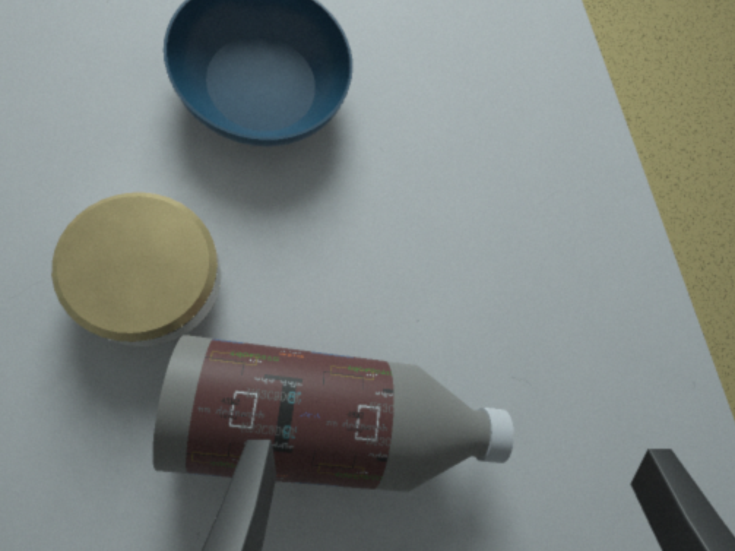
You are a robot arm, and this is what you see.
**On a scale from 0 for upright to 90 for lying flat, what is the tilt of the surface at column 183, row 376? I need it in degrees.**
69

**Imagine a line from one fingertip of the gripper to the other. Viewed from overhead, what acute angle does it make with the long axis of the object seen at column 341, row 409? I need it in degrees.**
5

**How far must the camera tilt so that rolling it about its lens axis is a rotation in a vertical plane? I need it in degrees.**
72

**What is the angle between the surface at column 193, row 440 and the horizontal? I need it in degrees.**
28

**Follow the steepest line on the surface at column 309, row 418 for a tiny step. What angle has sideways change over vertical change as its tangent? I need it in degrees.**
89

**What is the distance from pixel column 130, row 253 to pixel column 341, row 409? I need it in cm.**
14.3

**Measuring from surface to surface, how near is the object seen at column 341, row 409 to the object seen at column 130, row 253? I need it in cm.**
0.6

